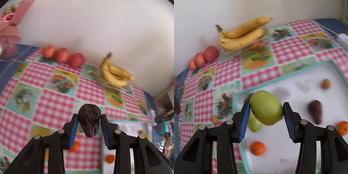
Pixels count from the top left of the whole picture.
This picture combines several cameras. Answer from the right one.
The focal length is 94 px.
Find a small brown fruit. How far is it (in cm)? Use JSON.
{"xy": [215, 119], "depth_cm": 22.8}
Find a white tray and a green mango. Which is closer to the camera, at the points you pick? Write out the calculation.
White tray: at (342, 82), depth ≈ 18.1 cm
Green mango: at (266, 107), depth ≈ 10.3 cm
Compare the depths: 10.3 < 18.1
Answer: green mango
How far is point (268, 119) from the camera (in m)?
0.103
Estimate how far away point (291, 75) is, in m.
0.224
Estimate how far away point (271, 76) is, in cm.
25.9
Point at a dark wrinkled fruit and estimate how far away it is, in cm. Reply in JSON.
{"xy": [315, 111], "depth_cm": 16.1}
